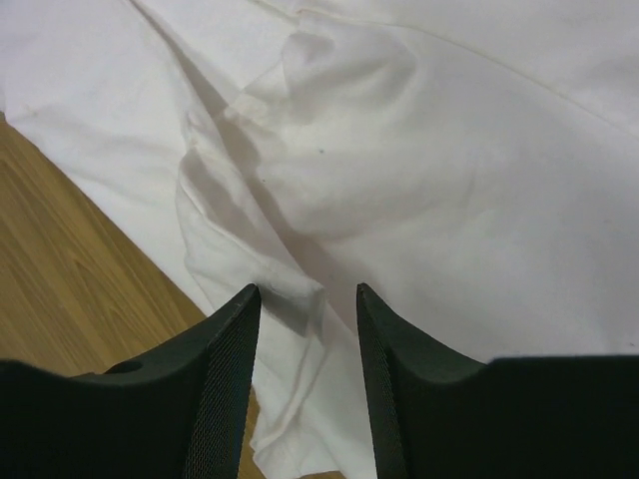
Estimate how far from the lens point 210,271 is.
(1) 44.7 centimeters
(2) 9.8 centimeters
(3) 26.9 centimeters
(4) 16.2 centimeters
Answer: (4)
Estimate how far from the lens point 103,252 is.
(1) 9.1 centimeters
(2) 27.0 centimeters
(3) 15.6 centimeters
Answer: (2)
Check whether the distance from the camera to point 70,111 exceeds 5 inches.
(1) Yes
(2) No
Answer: (1)
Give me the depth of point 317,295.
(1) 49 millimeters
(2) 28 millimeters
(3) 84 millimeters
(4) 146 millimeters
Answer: (4)
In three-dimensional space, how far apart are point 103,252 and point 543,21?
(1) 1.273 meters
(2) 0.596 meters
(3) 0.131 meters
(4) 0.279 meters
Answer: (4)
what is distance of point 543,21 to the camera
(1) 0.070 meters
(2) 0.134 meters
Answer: (2)
